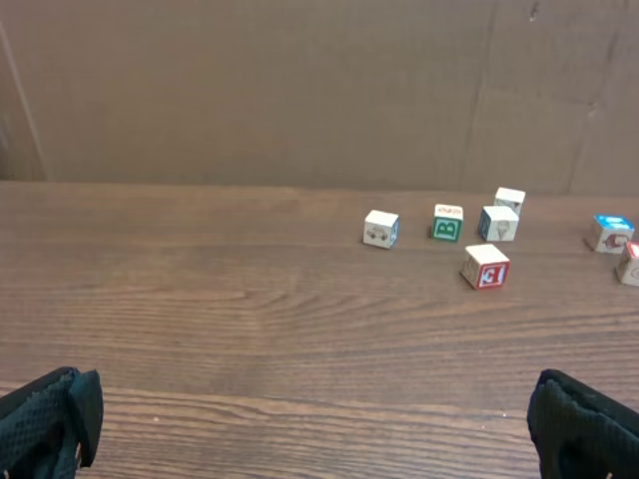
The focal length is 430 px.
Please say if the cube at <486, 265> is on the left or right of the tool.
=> right
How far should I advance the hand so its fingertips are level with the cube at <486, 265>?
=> 274 millimetres
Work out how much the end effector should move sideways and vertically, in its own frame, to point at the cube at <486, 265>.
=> right 171 millimetres and down 122 millimetres
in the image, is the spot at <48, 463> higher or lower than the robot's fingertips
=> lower
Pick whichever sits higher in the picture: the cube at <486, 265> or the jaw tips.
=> the cube at <486, 265>
